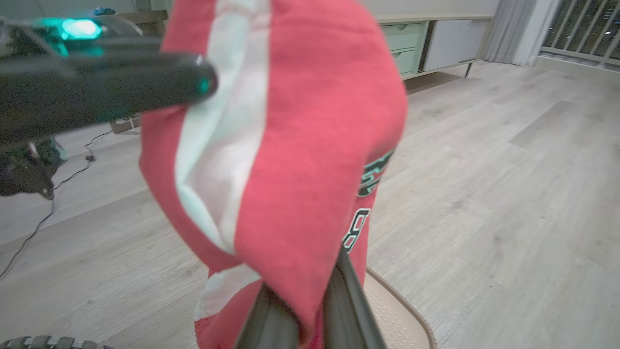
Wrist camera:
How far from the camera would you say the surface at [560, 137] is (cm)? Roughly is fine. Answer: 138
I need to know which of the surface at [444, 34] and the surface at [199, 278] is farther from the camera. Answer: surface at [444, 34]
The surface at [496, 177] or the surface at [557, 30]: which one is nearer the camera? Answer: surface at [496, 177]
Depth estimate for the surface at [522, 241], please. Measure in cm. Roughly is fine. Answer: 77
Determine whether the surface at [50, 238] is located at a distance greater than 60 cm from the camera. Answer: Yes.
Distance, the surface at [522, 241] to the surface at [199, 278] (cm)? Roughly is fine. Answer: 101
